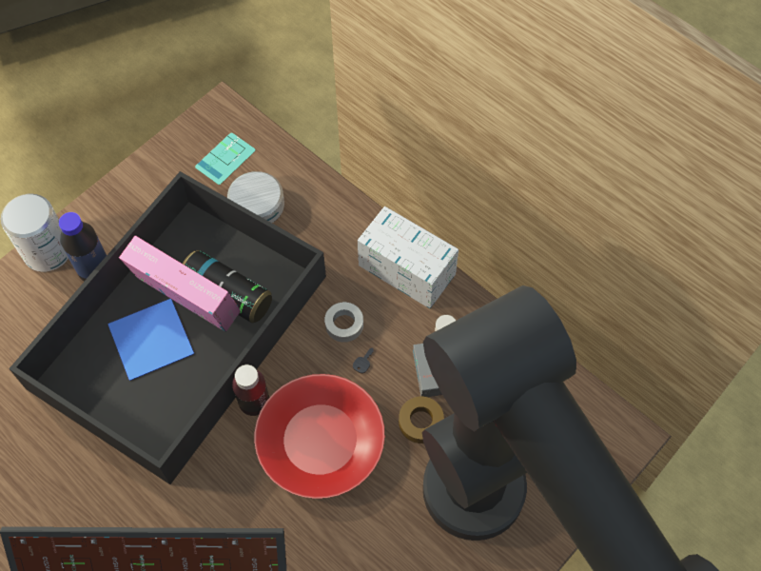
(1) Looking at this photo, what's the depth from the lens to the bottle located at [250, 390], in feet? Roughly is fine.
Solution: 5
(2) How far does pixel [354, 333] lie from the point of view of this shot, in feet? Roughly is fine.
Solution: 5
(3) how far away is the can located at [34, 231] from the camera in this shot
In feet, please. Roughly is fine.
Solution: 5
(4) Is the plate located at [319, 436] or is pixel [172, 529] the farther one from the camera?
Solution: plate located at [319, 436]
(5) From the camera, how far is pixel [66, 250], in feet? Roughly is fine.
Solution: 5
